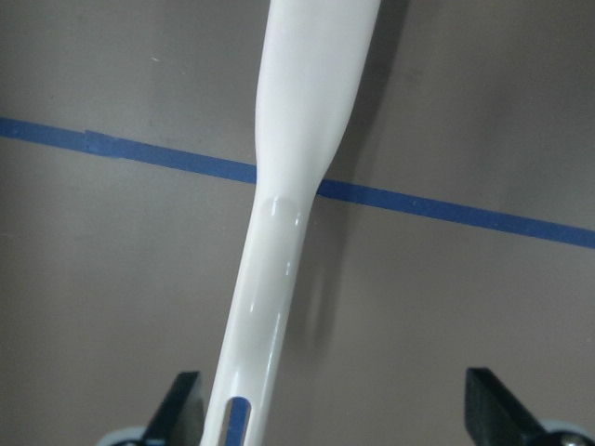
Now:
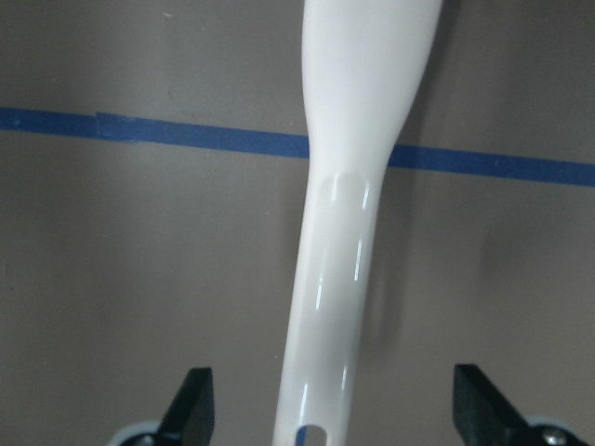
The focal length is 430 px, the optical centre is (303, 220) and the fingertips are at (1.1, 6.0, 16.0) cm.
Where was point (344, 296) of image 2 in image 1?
[276, 296]
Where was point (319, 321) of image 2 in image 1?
[252, 313]
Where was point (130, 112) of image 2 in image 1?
[115, 133]
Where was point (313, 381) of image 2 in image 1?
[244, 361]
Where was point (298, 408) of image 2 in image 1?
[231, 384]
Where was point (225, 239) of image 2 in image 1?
[185, 247]
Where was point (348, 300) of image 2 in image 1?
[278, 297]
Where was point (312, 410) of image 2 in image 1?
[242, 385]
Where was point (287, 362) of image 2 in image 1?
[224, 347]
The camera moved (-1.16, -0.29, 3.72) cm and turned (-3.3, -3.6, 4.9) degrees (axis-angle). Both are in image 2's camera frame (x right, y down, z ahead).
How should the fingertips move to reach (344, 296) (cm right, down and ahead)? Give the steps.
Match in image 1: (276, 296)
Lens distortion: small
Corrected for the turn = (276, 296) rotated by (3.3, 3.6, -4.9) degrees = (309, 271)
Shift in x = 309 − 344 = -35 px
Pixels from centre = 309 − 303 = 6 px
Depth = (focal length × move right − pixels from centre × move ahead) / shift = (430 × (-1.16) − 6 × 3.72) / (-35) = (-498.8 − 22.32) / (-35) = -521.12 / (-35) = 14.9 cm
Right of the camera = (x − centre x) × depth / focal length = (344 − 303) × 14.9 / 430 = 1.4 cm
Down from the camera = (y − centre y) × depth / focal length = (296 − 220) × 14.9 / 430 = 2.6 cm
Offset = (right, down, depth) − fingertips = (1.4, 2.6, 14.9) − (1.1, 6.0, 16.0) = (0.3, -3.4, -1.1) cm
Between the fingers? no
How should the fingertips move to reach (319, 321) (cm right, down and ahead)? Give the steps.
Match in image 1: (252, 313)
Lens distortion: small
Corrected for the turn = (252, 313) rotated by (3.3, 3.6, -4.9) degrees = (287, 290)
Shift in x = 287 − 319 = -32 px
Pixels from centre = 287 − 303 = -16 px
Depth = (focal length × move right − pixels from centre × move ahead) / shift = (430 × (-1.16) − (-16) × 3.72) / (-32) = (-498.8 − (-59.52)) / (-32) = -439.28 / (-32) = 13.7 cm
Right of the camera = (x − centre x) × depth / focal length = (319 − 303) × 13.7 / 430 = 0.5 cm
Down from the camera = (y − centre y) × depth / focal length = (321 − 220) × 13.7 / 430 = 3.2 cm
Offset = (right, down, depth) − fingertips = (0.5, 3.2, 13.7) − (1.1, 6.0, 16.0) = (-0.6, -2.8, -2.3) cm
Between the fingers? no
